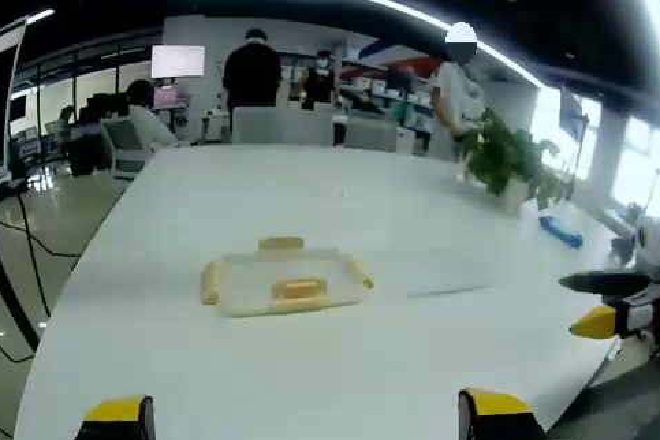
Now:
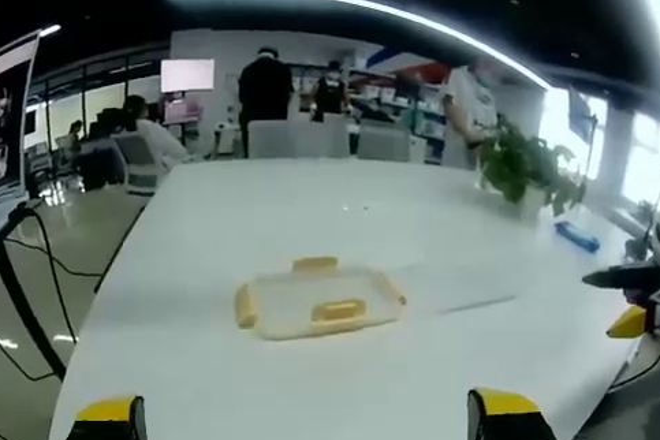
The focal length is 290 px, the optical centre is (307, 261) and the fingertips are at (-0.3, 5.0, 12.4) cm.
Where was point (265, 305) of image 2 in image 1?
[228, 283]
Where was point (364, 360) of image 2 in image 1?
[324, 339]
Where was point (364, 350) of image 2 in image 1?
[328, 330]
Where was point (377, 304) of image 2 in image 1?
[341, 285]
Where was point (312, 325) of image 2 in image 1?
[273, 304]
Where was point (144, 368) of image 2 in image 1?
[112, 343]
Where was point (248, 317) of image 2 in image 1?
[211, 294]
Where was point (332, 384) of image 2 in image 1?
[291, 362]
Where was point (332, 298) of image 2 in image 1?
[293, 277]
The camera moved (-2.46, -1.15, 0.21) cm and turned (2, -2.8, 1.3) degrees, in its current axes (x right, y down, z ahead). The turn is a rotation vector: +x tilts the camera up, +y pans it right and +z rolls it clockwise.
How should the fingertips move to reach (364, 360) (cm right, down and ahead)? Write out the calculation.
In image 1: (324, 339)
Lens distortion: too large to triangulate
Depth by eye ≈ 27.5 cm
Right of the camera ≈ 5.7 cm
Down from the camera ≈ 9.8 cm
From the fingertips = (right, down, depth) − fingertips = (5.7, 9.8, 27.5) − (-0.3, 5.0, 12.4) = (6.0, 4.8, 15.1) cm
Would the fingertips close on that exact spot? no
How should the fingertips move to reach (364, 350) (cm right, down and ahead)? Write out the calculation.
In image 1: (328, 330)
Lens distortion: too large to triangulate
Depth by eye ≈ 28.7 cm
Right of the camera ≈ 5.9 cm
Down from the camera ≈ 9.2 cm
From the fingertips = (right, down, depth) − fingertips = (5.9, 9.2, 28.7) − (-0.3, 5.0, 12.4) = (6.2, 4.2, 16.3) cm
Would the fingertips close on that exact spot? no
